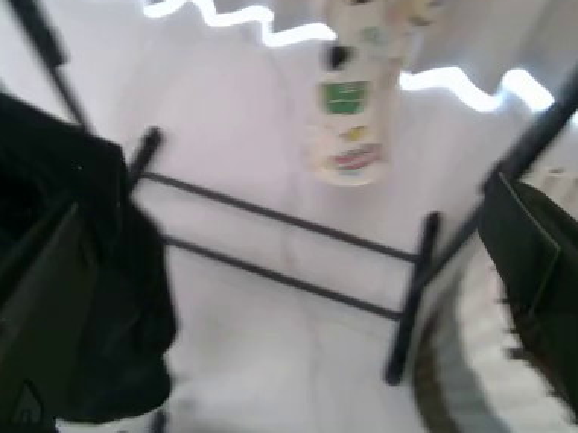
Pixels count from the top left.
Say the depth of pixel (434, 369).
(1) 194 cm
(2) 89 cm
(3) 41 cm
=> 2
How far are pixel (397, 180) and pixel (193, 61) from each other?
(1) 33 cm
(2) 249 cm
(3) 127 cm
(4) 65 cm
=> 4
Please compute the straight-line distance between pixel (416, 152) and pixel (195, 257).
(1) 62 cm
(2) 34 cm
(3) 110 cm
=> 1
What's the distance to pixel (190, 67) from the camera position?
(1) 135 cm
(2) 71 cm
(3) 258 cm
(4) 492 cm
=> 1
